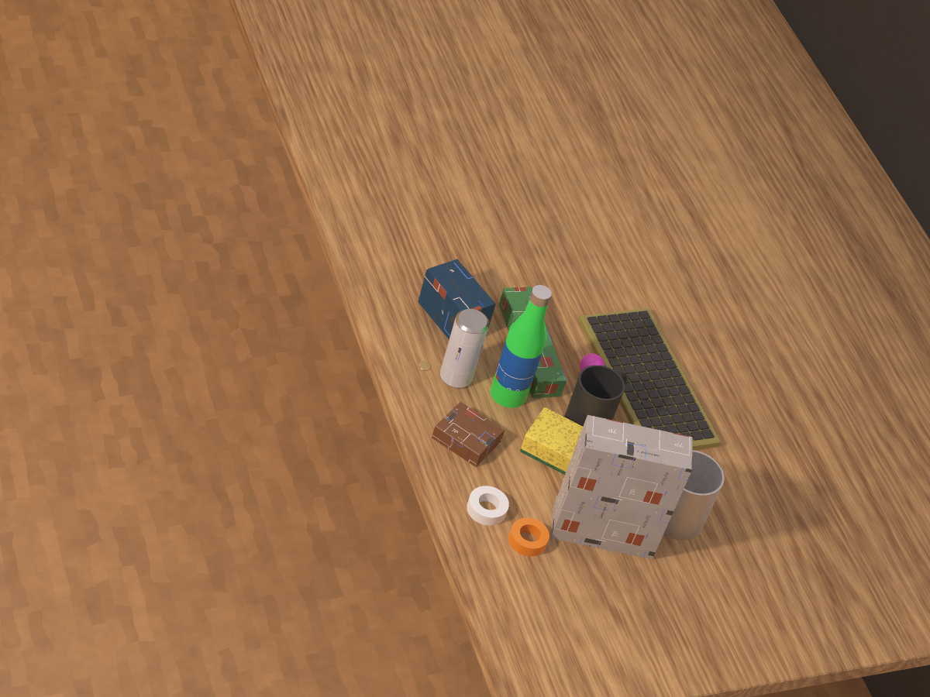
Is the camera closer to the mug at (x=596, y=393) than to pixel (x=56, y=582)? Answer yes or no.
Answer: Yes.
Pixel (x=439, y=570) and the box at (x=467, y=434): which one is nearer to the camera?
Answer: box at (x=467, y=434)
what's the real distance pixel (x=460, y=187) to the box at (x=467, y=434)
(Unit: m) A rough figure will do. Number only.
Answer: 0.6
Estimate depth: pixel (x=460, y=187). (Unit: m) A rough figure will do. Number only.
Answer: 3.4
